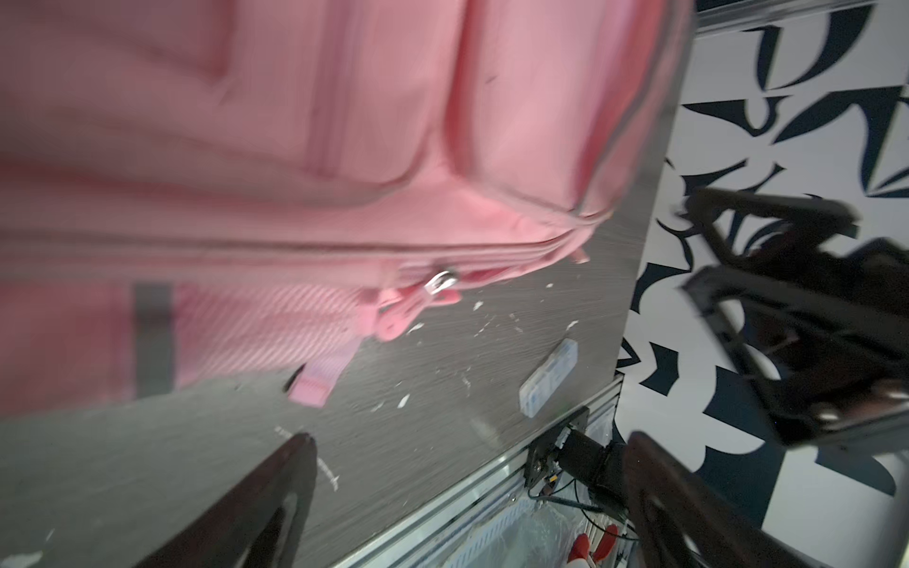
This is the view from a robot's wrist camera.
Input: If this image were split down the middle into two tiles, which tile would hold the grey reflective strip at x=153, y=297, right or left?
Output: Left
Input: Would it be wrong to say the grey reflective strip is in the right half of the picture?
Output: Yes
